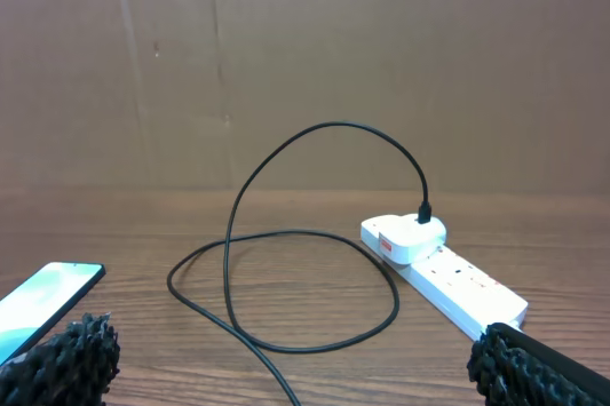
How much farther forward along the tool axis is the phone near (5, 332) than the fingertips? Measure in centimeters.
18.4

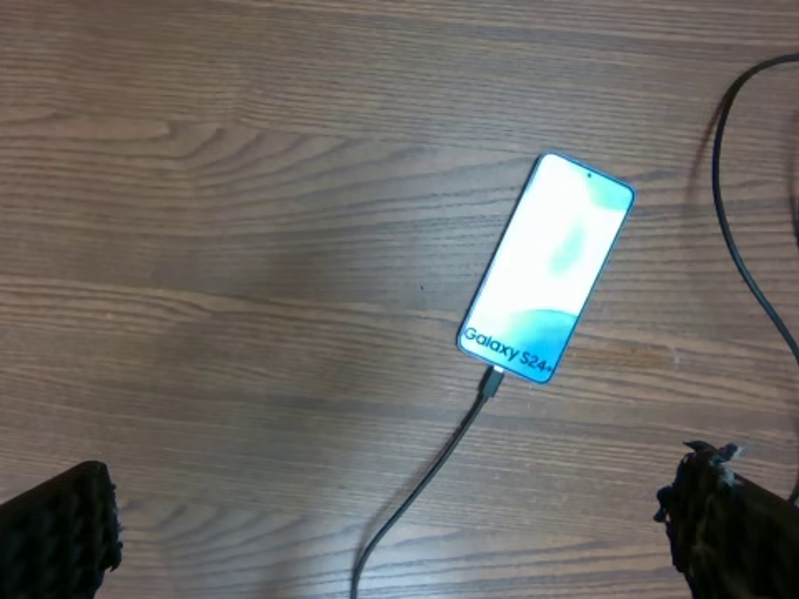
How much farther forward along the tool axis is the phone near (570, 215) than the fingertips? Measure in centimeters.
30.6

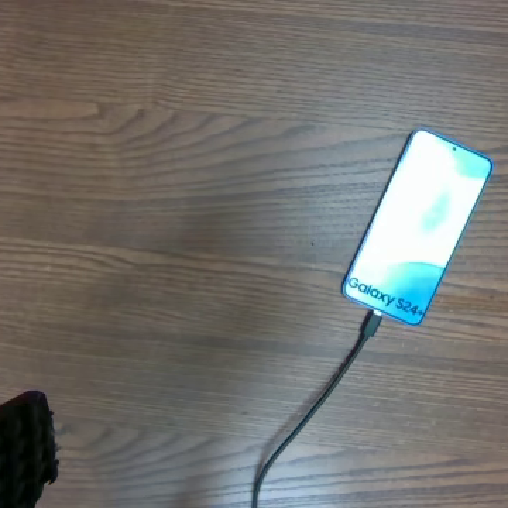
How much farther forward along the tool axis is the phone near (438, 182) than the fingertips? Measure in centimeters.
30.7

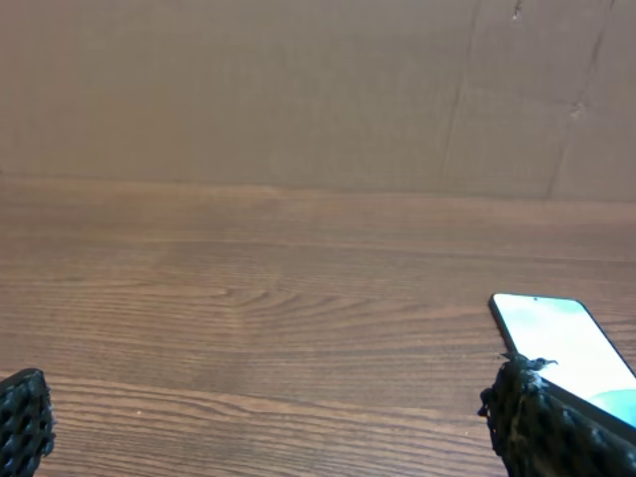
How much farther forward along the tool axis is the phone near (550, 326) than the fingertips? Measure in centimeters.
20.8

